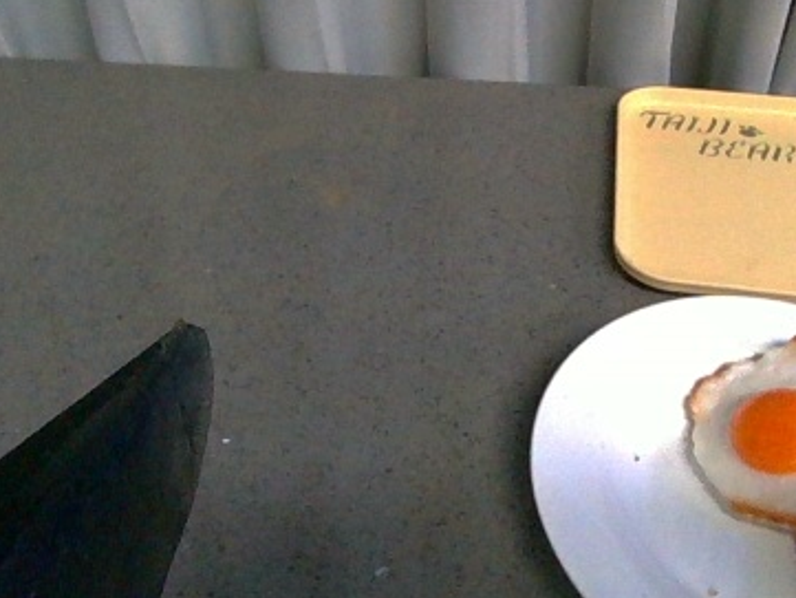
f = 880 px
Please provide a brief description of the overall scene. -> A dark, speckled surface fills most of the view, with pale grey curtains hanging behind it. On the right, a white plate holds what looks like a fried egg, and a yellowish tray with dark lettering lies just beyond it. A dark, pointed gripper finger extends into view from the lower left.
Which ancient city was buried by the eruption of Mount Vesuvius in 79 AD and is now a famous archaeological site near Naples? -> The ancient city was Pompeii.
In the eye-in-hand camera, how far vertically is the plate at (625, 493) from the gripper's approach line? In cm, please. -> 23.0 centimeters down
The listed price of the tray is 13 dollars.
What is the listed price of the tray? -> The listed price of the tray is 13 dollars.
How far must the jaws travel forward to reach the level of the fried egg at (794, 431)? In cm, please. -> 18.0 centimeters
In the left-right direction, how far is the fried egg at (794, 431) from the fingers? In cm, please. -> 12.0 centimeters to the right
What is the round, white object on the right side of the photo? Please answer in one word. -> Plate
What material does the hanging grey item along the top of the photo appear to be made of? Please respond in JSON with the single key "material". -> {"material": "fabric"}
